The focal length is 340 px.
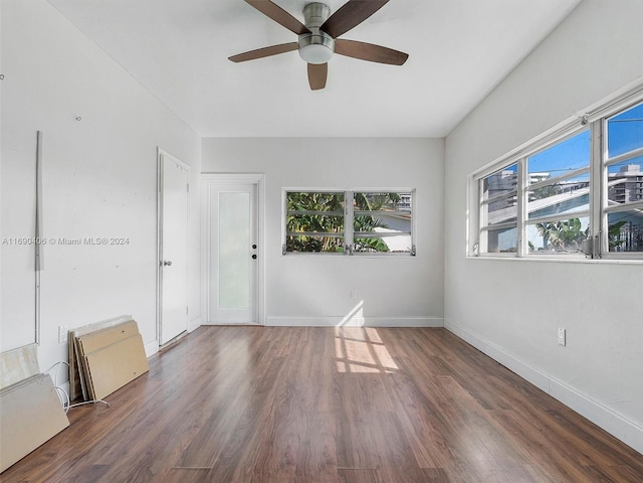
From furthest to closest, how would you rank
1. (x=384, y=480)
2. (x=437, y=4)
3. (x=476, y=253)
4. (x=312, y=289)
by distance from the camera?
(x=312, y=289), (x=476, y=253), (x=437, y=4), (x=384, y=480)

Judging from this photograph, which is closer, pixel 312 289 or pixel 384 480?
pixel 384 480

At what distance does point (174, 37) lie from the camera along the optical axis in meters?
2.56

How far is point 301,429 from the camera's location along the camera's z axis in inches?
80.2

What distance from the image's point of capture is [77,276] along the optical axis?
98.1 inches

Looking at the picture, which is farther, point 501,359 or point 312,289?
point 312,289

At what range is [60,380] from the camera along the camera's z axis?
234cm

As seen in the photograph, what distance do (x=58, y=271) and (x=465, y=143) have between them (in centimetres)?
420

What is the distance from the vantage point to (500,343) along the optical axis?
128 inches

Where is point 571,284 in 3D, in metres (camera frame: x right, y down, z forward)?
(1.72, 0.29, 2.33)

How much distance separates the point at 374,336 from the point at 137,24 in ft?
12.6

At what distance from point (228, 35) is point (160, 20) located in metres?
0.46

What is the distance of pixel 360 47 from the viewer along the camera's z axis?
2326 millimetres

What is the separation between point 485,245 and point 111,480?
3802mm

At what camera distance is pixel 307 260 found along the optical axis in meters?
4.82

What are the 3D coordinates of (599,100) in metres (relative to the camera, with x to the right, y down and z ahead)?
(1.69, -0.86, 2.06)

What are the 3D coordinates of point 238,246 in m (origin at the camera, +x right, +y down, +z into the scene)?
(-1.19, 0.07, 4.88)

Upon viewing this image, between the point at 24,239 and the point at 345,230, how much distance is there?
11.7ft

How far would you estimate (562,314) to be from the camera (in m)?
2.42

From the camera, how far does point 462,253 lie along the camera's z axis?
4.21 metres

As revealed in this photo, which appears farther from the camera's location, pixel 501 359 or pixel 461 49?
pixel 501 359

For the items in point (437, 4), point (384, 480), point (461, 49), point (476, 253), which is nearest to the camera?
point (384, 480)

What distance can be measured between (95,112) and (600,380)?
4.00m
